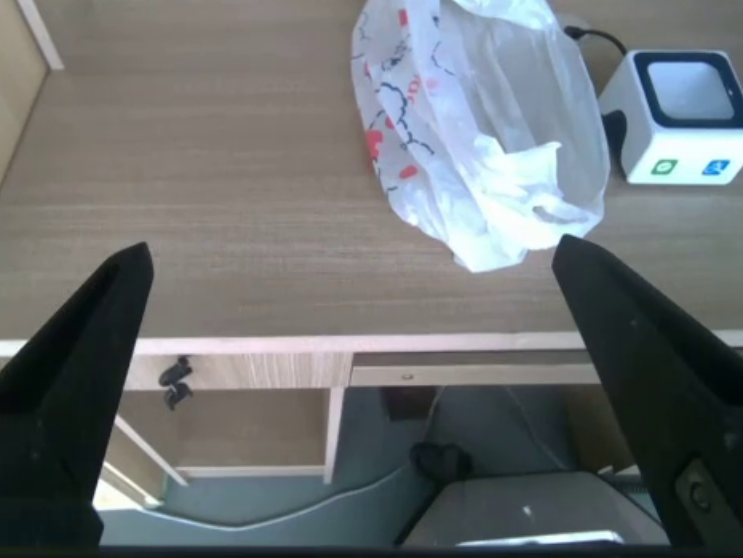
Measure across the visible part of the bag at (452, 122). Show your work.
Real size ≈ 21.5 cm
Edges: (368, 143), (592, 89)
Apparent size = √((592 - 368)² + (143 - 89)²) = 230 px
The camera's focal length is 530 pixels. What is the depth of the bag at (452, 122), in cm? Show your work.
Depth = focal length · real size / apparent size = 530 · 21.5 / 230 = 49.5 cm
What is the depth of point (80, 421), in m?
0.091
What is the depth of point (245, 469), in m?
0.944
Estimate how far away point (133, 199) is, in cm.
47.7
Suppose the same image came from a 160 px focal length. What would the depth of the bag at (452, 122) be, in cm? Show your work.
Depth = focal length · real size / apparent size = 160 · 21.5 / 230 = 15.0 cm
